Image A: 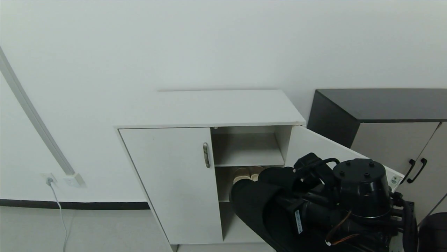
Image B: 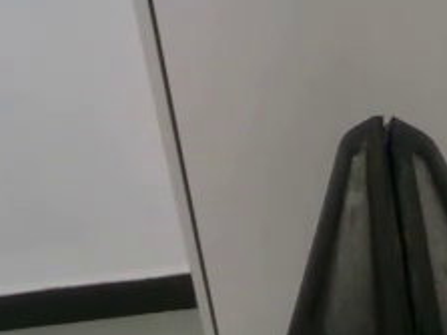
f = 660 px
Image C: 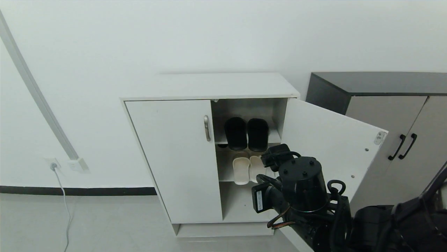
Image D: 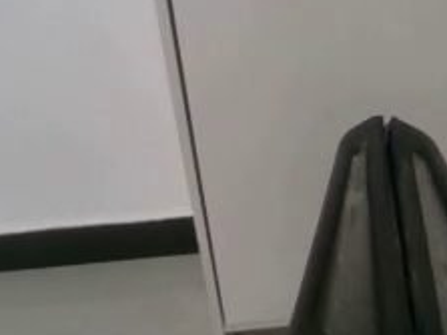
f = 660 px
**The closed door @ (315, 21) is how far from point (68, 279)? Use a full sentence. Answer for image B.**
distance from point (68, 279) to the closed door @ (315, 21) is roughly 68.7 centimetres

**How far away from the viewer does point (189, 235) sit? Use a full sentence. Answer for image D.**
Seen from the camera, point (189, 235) lies at a depth of 104.9 centimetres.

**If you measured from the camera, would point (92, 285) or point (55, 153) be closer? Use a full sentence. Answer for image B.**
Depth-wise, of point (92, 285) and point (55, 153), the nearer is point (55, 153).

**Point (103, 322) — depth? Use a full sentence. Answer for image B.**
From the look of it, point (103, 322) is 105.7 centimetres from the camera.

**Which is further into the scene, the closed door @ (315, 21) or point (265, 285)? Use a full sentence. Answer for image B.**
Comparing point (265, 285) and the closed door @ (315, 21), the more distant object is point (265, 285).

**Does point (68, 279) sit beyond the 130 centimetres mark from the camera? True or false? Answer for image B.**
False

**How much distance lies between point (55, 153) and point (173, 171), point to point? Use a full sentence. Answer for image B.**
Point (55, 153) and point (173, 171) are 40.1 centimetres apart.

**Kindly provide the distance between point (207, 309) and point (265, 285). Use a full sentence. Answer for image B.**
The 3D distance between point (207, 309) and point (265, 285) comes to 5.8 centimetres.

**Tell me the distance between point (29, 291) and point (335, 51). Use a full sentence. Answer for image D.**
The straight-line distance between point (29, 291) and point (335, 51) is 70.1 centimetres.

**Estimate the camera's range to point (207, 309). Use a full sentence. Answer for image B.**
Measured from the camera, point (207, 309) is 62.2 centimetres away.

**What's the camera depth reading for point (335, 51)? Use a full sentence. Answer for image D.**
The depth of point (335, 51) is 54.3 centimetres.

